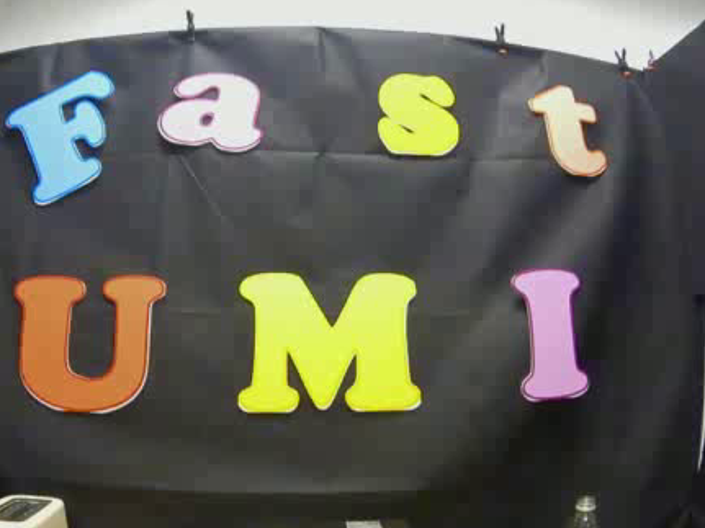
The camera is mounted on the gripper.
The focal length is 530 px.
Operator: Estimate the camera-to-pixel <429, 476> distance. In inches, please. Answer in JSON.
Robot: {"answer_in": 34}
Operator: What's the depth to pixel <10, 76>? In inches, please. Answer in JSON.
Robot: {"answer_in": 39}
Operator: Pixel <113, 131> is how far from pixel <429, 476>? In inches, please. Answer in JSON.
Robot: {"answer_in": 39}
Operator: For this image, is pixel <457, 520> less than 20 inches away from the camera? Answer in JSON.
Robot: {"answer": false}
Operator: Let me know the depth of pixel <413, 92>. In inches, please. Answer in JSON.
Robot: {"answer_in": 44}
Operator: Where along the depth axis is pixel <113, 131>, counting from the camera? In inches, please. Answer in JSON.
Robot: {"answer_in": 39}
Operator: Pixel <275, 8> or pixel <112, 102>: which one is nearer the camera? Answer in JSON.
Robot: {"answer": "pixel <112, 102>"}
